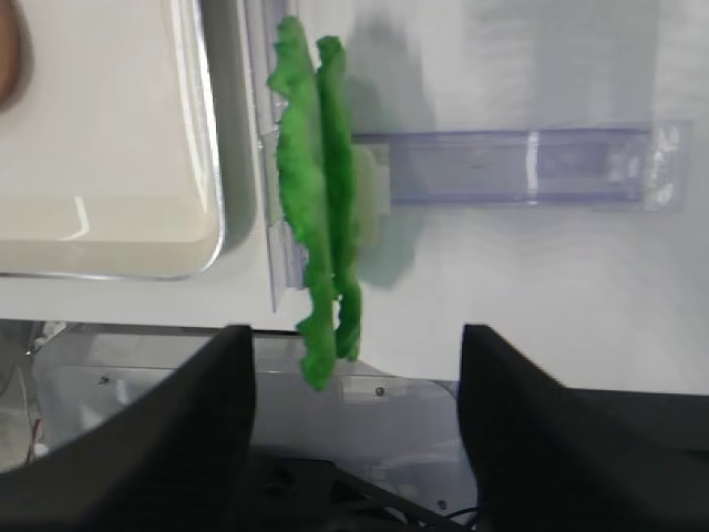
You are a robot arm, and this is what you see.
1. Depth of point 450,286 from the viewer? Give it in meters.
0.268 meters
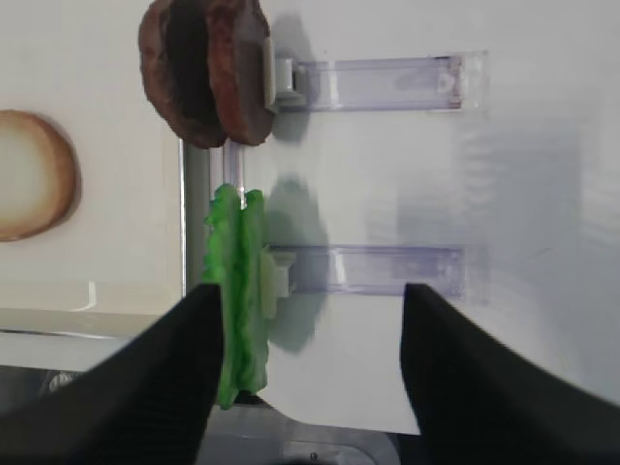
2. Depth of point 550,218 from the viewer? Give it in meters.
0.305 meters
